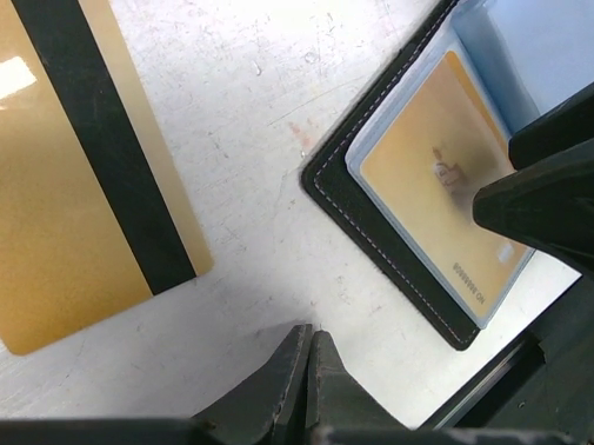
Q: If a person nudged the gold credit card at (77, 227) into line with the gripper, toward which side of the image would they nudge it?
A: Right
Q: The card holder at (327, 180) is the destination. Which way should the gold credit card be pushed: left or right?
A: Right
